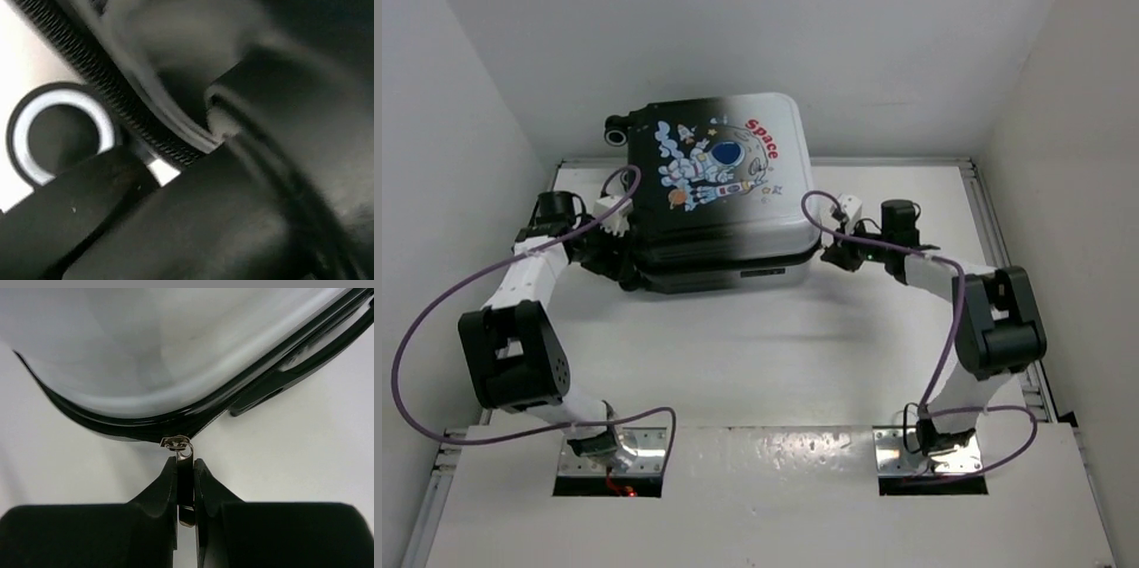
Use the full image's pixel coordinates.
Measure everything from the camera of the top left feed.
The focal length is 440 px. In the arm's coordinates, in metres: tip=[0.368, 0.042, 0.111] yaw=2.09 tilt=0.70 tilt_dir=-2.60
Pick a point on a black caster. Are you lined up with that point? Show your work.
Black caster: at (212, 270)
Spot straight below the gripper: (107, 223)
Error right in the image ≈ 0.022 m
Error up in the image ≈ 0.014 m (measured in the arm's xy plane; from this camera angle, the point appears below the landing spot)
Image right, in the arm's axes = (cos(yaw), sin(yaw)) = (cos(2.09), sin(2.09)) = (-0.496, 0.868)
Image up, in the arm's axes = (-sin(yaw), cos(yaw)) = (-0.868, -0.496)
Move = error right × image right + error up × image up = 0.022 × (-0.496, 0.868) + 0.014 × (-0.868, -0.496) = (-0.023, 0.012) m
Goal = tip + move = (0.368, 0.042) + (-0.023, 0.012) = (0.345, 0.054) m
Distance to move = √((-0.023)² + 0.012²) = 0.026 m
Lined up (within 0.02 m)? 0.026 ≥ 0.02, so no
